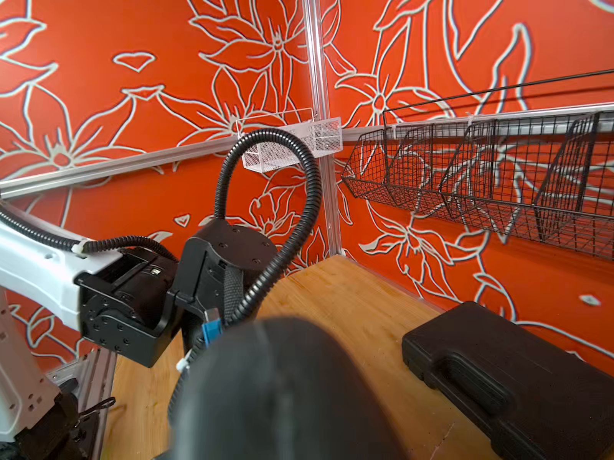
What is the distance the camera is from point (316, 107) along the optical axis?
808 millimetres

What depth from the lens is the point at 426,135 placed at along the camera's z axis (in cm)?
54.1

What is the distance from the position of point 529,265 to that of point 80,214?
0.930 meters

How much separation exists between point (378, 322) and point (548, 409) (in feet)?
0.989

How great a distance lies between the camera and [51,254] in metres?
0.217

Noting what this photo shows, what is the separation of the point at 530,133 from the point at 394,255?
41.7 centimetres

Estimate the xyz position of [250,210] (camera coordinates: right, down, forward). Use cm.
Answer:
(-18.0, -5.7, 79.0)

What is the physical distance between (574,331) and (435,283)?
9.46 inches

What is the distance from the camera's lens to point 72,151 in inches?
20.91

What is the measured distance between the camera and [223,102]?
681 mm

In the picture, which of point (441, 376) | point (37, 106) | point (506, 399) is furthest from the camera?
point (37, 106)

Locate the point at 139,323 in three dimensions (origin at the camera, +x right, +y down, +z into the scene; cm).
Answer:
(-13.7, 7.1, 20.0)

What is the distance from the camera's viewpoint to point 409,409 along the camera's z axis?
1.459ft

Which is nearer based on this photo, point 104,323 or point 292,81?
point 104,323

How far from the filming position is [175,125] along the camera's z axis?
24.80 inches

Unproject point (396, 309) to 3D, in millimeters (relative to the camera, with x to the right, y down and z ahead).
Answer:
(218, 183, 661)

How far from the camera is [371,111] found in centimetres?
67.2

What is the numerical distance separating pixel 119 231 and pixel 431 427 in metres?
0.745

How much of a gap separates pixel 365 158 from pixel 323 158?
176 mm

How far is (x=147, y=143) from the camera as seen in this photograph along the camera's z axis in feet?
1.986

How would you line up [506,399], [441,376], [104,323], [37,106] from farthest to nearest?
[37,106] → [441,376] → [506,399] → [104,323]

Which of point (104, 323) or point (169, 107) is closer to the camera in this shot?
point (104, 323)
